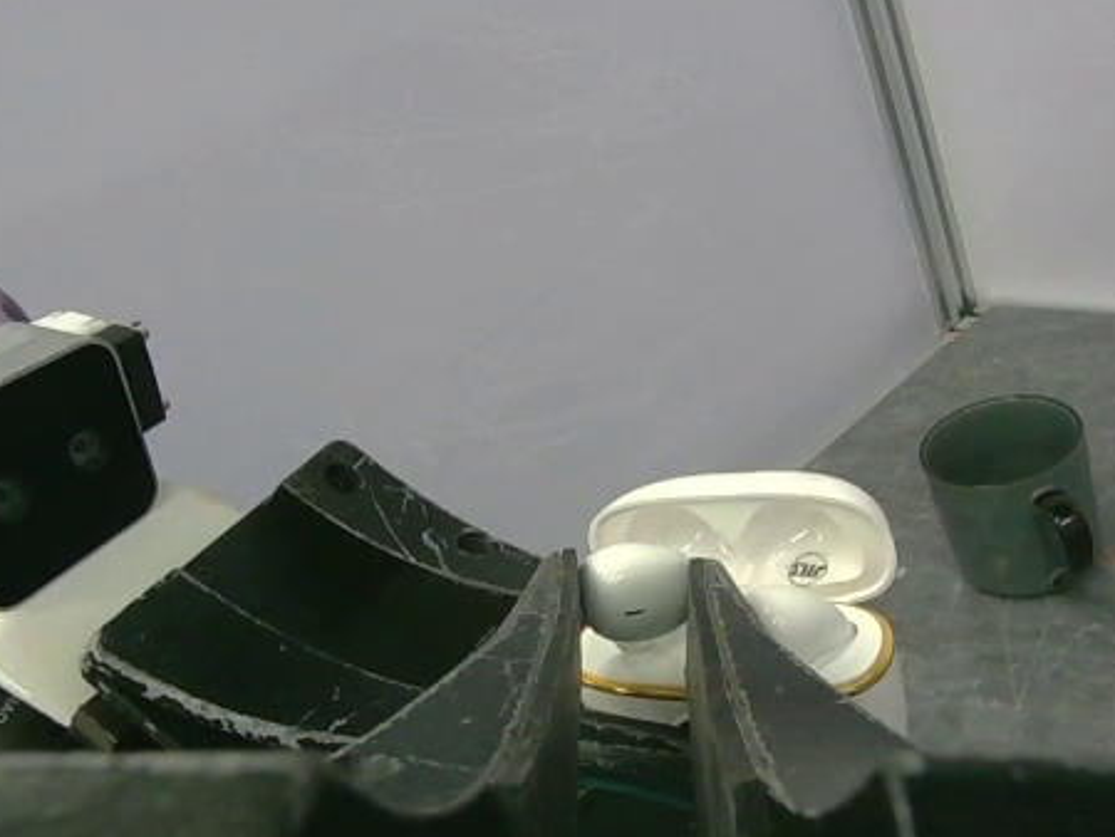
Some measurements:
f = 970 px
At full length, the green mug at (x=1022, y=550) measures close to 11.7 cm.
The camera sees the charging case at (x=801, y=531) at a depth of 15.7 cm.
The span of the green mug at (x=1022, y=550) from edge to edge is 8.2 cm.
